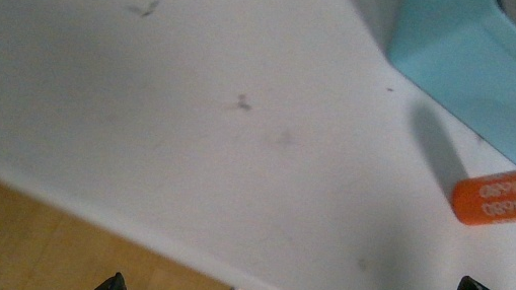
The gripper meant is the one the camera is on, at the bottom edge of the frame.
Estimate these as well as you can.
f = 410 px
Operator: The blue box at pixel (456,47) — how much sideways and how much up or down to line up? (Unit: cm)
Robot: right by 16.0 and up by 1.2
Operator: how much further does the gripper need to advance to be level with the blue box at pixel (456,47)
(Unit: cm) Just the number.
Robot: 25.9
